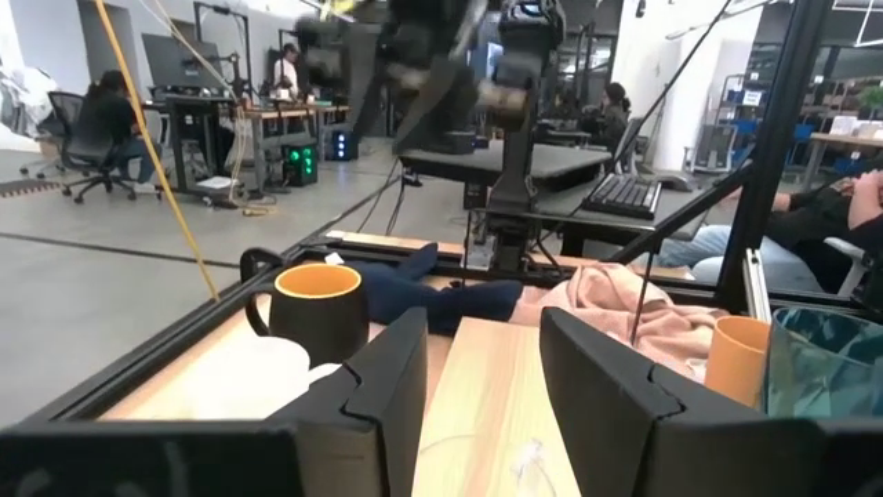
What translation, in cm, carries the fingertip point onto the beige cup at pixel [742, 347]? Express it along the camera axes: x right, y down, z forward. (26.6, 6.9, 30.1)
What would the coordinates of the dark mug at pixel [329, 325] be in the camera's reference frame (x right, y down, z forward), in cm? (-11.6, 7.2, 44.6)
